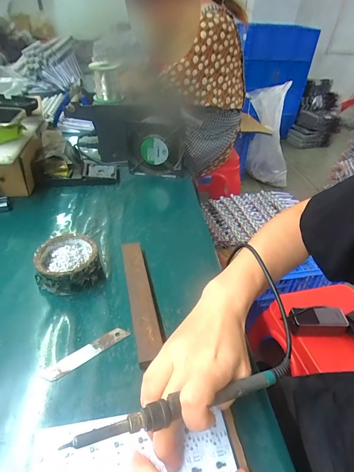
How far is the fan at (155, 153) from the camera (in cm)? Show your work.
Edge pixels: (127, 150), (183, 150)
True size: about 12.0 cm
Size in the image = 183 - 127 = 56 px
Focal length: about 300 px
Distance from the camera = focal length * true size / size in the image = 300 * 12.0 / 56 = 64.3 cm
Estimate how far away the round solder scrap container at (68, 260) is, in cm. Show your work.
Edge pixels: (33, 264), (101, 264)
True size: about 9.6 cm
Size in the image = 101 - 33 = 68 px
Distance from the camera = focal length * true size / size in the image = 300 * 9.6 / 68 = 42.4 cm
